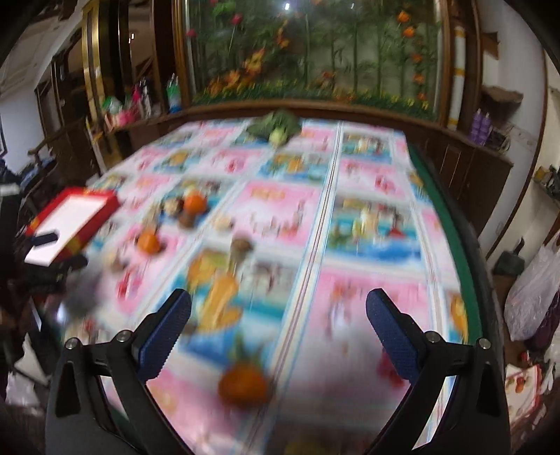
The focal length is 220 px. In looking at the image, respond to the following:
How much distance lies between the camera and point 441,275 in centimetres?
19.3

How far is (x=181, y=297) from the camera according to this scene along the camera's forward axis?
9.7cm

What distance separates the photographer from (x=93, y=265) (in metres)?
0.221

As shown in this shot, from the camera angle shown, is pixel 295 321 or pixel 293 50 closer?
pixel 295 321

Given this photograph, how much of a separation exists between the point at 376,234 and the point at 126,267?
0.318 m

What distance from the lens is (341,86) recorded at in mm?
1045

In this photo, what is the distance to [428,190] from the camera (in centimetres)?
32.8

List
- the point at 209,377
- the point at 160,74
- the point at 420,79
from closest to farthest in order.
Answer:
the point at 209,377 < the point at 420,79 < the point at 160,74

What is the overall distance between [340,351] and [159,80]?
6.166ft

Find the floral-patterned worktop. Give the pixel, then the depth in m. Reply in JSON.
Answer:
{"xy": [368, 182], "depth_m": 0.347}

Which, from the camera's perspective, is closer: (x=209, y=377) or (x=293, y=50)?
(x=209, y=377)

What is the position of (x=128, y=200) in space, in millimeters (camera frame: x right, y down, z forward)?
(-294, -61, 349)

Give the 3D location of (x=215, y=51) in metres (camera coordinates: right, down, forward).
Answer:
(-0.428, -1.230, 1.046)

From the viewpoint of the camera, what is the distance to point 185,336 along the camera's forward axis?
0.533ft

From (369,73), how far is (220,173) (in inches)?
47.27

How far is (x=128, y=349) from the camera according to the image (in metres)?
0.055

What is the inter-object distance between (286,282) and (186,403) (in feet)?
0.480

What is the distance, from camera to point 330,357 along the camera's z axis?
0.483ft
